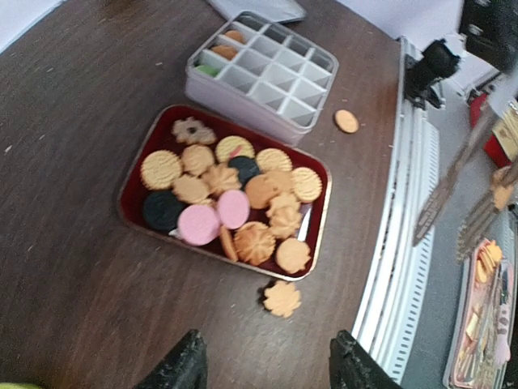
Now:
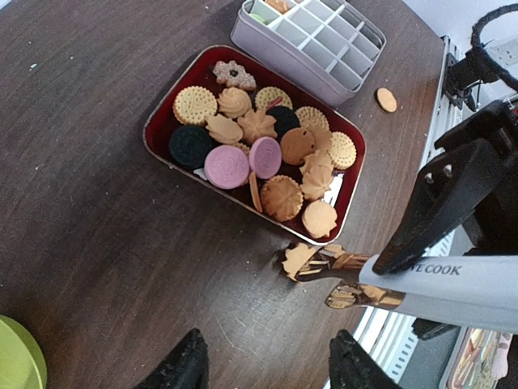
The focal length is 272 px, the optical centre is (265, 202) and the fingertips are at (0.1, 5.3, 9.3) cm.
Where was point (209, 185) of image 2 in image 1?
[184, 244]
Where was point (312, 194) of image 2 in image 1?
[282, 234]
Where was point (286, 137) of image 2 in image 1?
[250, 185]
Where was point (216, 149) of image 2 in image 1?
[186, 210]
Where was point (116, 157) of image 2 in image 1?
[98, 230]
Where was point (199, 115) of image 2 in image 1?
[165, 179]
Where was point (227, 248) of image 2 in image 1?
[212, 296]
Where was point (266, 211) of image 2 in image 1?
[241, 258]
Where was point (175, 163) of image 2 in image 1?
[151, 229]
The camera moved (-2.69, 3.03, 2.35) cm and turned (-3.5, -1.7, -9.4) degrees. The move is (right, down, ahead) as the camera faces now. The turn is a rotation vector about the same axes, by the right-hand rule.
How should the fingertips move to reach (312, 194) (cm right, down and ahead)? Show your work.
In image 1: (282, 234)
Lens distortion: small
Without the rotation = (282, 234) rotated by (3.5, 1.7, 9.4) degrees = (286, 220)
Disparity in x = 286 − 312 = -26 px
Pixels from centre = 286 − 265 = 21 px
Depth = (focal length × move right − pixels from centre × move ahead) / disparity = (272 × (-2.69) − 21 × 2.35) / (-26) = (-731.68 − 49.35) / (-26) = -781.03 / (-26) = 30.0 cm
Right of the camera = (x − centre x) × depth / focal length = (312 − 265) × 30.0 / 272 = 5.2 cm
Down from the camera = (y − centre y) × depth / focal length = (194 − 202) × 30.0 / 272 = -0.9 cm
From the fingertips = (right, down, depth) − fingertips = (5.2, -0.9, 30.0) − (0.1, 5.3, 9.3) = (5.1, -6.2, 20.7) cm
Between the fingers? no
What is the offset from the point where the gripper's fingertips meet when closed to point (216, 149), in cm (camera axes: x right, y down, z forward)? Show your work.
In image 1: (186, 210)
Lens distortion: small
Without the rotation = (186, 210) rotated by (3.5, 1.7, 9.4) degrees = (196, 181)
Disparity in y = 181 − 149 = 32 px
Pixels from centre = 181 − 202 = -21 px
Depth = (focal length × move down − pixels from centre × move ahead) / disparity = (272 × 3.03 − (-21) × 2.35) / 32 = (824.16 − (-49.35)) / 32 = 873.51 / 32 = 27.3 cm
Right of the camera ≈ -5.1 cm
Down from the camera ≈ -5.5 cm
From the fingertips = (right, down, depth) − fingertips = (-5.1, -5.5, 27.3) − (0.1, 5.3, 9.3) = (-5.2, -10.8, 18.0) cm
Between the fingers? no
